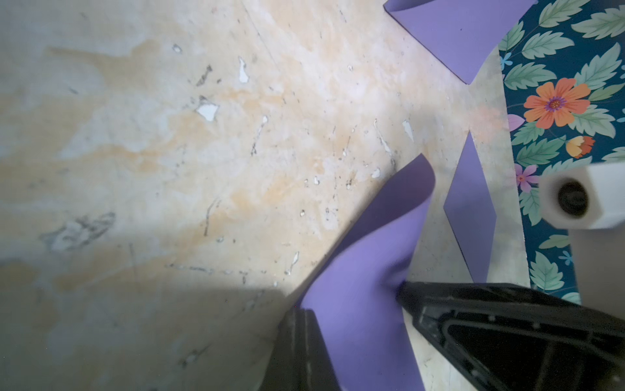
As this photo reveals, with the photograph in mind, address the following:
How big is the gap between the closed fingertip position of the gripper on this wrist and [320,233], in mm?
37

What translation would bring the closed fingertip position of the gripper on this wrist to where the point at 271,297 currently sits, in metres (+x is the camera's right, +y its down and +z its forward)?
(-0.013, -0.012, -0.006)

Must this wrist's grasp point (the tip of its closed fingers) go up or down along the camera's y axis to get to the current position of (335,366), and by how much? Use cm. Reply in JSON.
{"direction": "down", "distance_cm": 2.5}

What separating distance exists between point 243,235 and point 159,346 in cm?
4.0

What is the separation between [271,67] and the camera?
10.2 centimetres

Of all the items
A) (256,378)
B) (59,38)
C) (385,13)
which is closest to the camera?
(59,38)

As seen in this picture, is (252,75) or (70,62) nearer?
(70,62)

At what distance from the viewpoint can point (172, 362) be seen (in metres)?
0.067

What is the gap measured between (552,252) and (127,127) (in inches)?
29.07

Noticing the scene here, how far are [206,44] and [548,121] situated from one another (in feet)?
2.281

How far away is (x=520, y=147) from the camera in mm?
510

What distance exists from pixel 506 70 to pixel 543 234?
36.6 cm

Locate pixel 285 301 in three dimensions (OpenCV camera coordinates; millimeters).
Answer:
(-8, 42, 93)

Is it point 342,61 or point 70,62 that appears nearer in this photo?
point 70,62

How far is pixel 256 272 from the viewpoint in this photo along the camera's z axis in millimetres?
87

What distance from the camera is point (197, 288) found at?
0.242 ft

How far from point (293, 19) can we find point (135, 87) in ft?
0.275

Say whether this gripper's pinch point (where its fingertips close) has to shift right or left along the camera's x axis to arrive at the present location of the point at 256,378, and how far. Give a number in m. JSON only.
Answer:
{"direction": "left", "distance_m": 0.018}

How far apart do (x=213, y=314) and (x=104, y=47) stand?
0.087 m

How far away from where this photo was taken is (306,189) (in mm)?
106

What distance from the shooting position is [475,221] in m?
0.246

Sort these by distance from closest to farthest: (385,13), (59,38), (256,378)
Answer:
(59,38), (256,378), (385,13)

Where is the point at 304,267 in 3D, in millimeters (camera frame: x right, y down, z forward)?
(1, 30, 101)

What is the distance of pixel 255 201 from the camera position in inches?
3.55

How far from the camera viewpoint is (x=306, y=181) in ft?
0.351

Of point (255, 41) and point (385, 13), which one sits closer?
point (255, 41)

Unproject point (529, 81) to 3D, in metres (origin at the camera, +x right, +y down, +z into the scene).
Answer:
(0.506, -0.240, 0.487)
